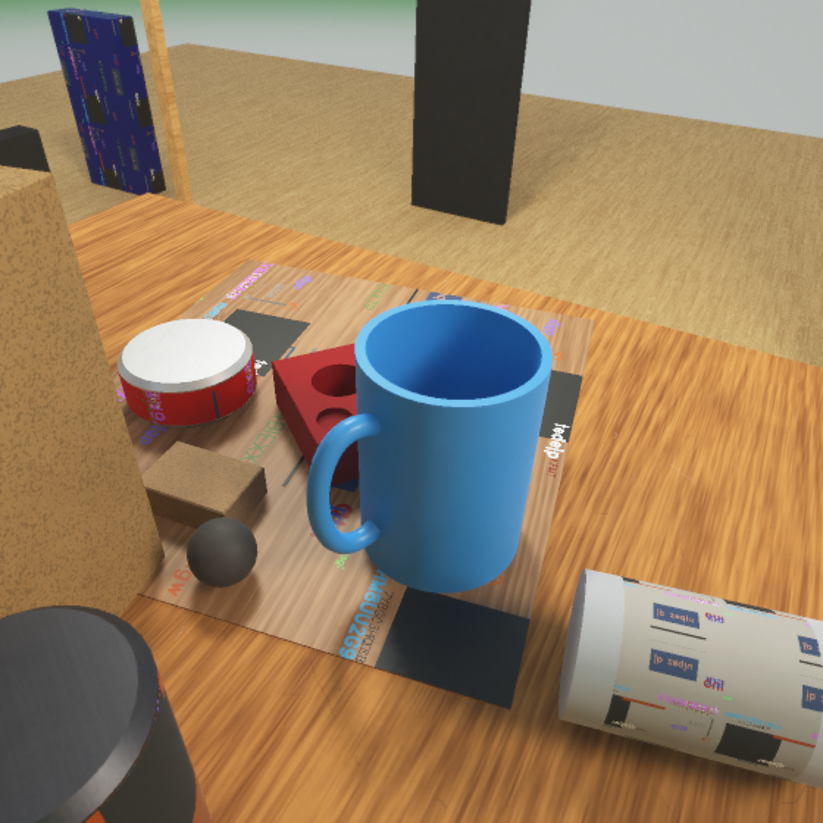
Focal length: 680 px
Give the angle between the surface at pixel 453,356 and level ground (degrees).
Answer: Approx. 90°.
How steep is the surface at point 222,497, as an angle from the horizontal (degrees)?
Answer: Approx. 0°.
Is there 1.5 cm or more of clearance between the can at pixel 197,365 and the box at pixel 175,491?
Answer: Yes.
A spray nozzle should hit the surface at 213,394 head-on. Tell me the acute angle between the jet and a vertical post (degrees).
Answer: Approx. 90°.
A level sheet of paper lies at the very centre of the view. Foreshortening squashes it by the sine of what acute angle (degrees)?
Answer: Approx. 38°.
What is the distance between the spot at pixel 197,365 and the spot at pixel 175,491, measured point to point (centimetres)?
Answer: Approx. 9.9 cm.
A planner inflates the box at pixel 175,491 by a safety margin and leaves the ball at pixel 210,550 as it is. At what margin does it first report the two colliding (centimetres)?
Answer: Approx. 0.6 cm.
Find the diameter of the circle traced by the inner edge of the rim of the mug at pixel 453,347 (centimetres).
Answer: Approx. 7.8 cm.
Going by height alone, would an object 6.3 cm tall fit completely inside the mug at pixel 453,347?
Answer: Yes.
